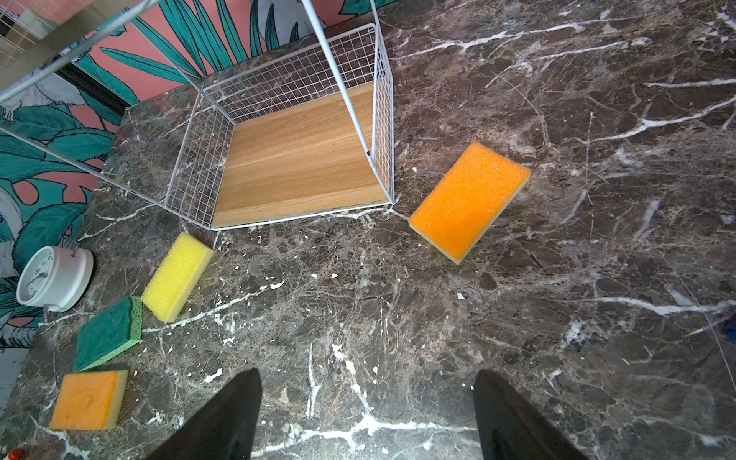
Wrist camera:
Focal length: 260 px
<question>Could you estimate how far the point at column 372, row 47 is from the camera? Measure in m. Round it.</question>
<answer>0.43 m</answer>
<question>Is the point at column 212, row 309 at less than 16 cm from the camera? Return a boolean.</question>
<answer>False</answer>
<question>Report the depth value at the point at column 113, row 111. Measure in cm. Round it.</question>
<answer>70 cm</answer>
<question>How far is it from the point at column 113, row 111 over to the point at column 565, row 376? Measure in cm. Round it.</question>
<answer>107 cm</answer>
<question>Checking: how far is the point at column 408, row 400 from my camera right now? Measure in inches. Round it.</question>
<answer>10 in</answer>
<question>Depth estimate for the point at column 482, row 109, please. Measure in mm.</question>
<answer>329 mm</answer>
